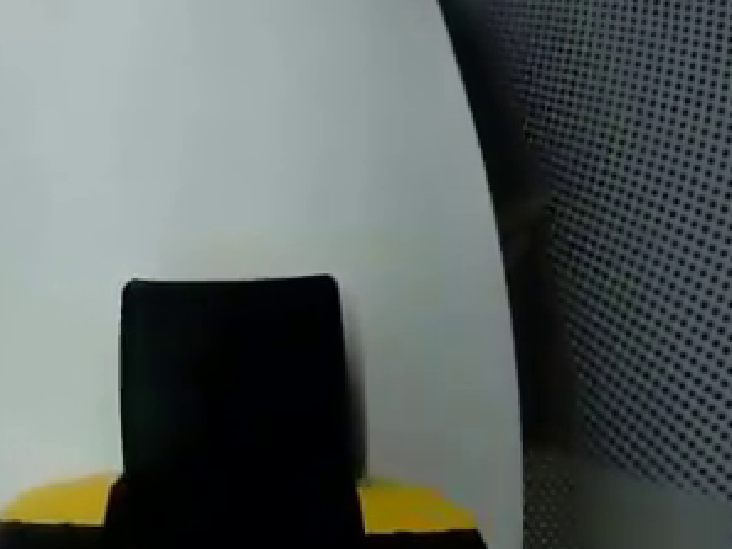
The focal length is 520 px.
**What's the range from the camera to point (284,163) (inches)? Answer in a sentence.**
Looking through the camera, point (284,163) is about 6 inches away.

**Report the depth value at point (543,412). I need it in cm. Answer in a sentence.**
From the lens, point (543,412) is about 17 centimeters away.

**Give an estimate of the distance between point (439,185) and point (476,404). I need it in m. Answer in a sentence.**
Measured in 3D, the distance from point (439,185) to point (476,404) is 0.07 meters.

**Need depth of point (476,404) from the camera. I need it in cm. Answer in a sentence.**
In camera coordinates, point (476,404) has a depth of 15 centimeters.

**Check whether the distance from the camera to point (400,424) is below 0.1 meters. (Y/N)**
N

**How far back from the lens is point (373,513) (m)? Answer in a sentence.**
The camera sees point (373,513) at a depth of 0.09 meters.

